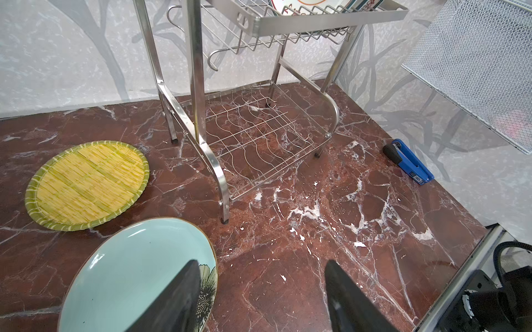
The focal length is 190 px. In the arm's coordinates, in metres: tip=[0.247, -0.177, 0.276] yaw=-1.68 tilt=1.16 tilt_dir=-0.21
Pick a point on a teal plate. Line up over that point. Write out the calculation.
Teal plate: pixel (137, 273)
Where the gripper would land: (227, 311)
Offset right in the image ≈ -0.148 m
Offset up in the image ≈ 0.046 m
Image right, in the arm's axes = (cos(yaw), sin(yaw)) = (cos(-1.68), sin(-1.68)) = (-0.109, -0.994)
Image up, in the arm's axes = (-sin(yaw), cos(yaw)) = (0.994, -0.109)
Move = offset right · image right + offset up · image up = -0.148 · (-0.109, -0.994) + 0.046 · (0.994, -0.109) = (0.062, 0.142) m
Goal = tip + move = (0.247, -0.177) + (0.062, 0.142) = (0.309, -0.035) m
Distance to move = √(0.062² + 0.142²) = 0.155 m
Lined up before the move (within 0.02 m)? 0.155 ≥ 0.02, so no
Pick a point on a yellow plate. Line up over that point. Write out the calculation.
Yellow plate: pixel (86, 184)
Where the gripper would land: (227, 311)
Offset right in the image ≈ -0.288 m
Offset up in the image ≈ 0.182 m
Image right, in the arm's axes = (cos(yaw), sin(yaw)) = (cos(-1.68), sin(-1.68)) = (-0.109, -0.994)
Image up, in the arm's axes = (-sin(yaw), cos(yaw)) = (0.994, -0.109)
Move = offset right · image right + offset up · image up = -0.288 · (-0.109, -0.994) + 0.182 · (0.994, -0.109) = (0.212, 0.266) m
Goal = tip + move = (0.247, -0.177) + (0.212, 0.266) = (0.459, 0.089) m
Distance to move = √(0.212² + 0.266²) = 0.340 m
Lined up before the move (within 0.02 m)? 0.340 ≥ 0.02, so no
